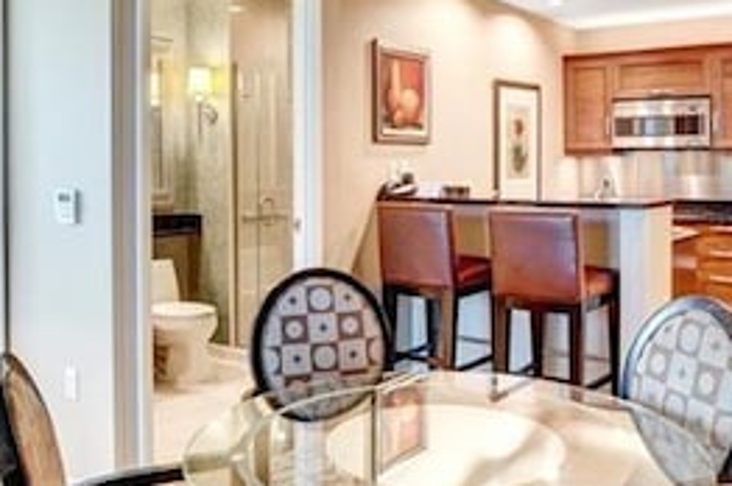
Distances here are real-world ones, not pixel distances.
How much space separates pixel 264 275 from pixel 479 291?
2004 millimetres

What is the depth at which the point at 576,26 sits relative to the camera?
21.3 ft

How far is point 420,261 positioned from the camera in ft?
13.1

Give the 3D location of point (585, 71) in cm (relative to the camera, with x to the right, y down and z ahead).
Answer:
(176, -138, 647)

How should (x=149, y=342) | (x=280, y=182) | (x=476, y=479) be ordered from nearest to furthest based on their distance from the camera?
(x=476, y=479) → (x=149, y=342) → (x=280, y=182)

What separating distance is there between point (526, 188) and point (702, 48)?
166cm

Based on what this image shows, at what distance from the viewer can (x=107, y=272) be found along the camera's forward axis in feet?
9.86

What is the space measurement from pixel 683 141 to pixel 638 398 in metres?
4.33

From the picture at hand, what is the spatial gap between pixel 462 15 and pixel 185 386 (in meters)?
2.86

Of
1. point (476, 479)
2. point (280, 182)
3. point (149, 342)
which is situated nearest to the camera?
point (476, 479)

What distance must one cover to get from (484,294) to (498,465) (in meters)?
2.33

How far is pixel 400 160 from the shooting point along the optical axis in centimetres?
472

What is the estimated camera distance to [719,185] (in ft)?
20.4

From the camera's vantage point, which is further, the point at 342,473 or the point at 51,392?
the point at 51,392

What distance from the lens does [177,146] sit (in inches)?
225

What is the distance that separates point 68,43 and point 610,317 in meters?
2.65

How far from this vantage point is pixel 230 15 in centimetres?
540

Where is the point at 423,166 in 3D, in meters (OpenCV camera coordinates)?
(0.35, -0.47, 4.93)

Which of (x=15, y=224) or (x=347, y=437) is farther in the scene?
(x=15, y=224)

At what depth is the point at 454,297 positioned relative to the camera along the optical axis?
3914 millimetres

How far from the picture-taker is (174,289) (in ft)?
17.7

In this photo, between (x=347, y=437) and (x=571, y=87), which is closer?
(x=347, y=437)

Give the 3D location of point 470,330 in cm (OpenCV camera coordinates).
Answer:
(56, 46, 439)
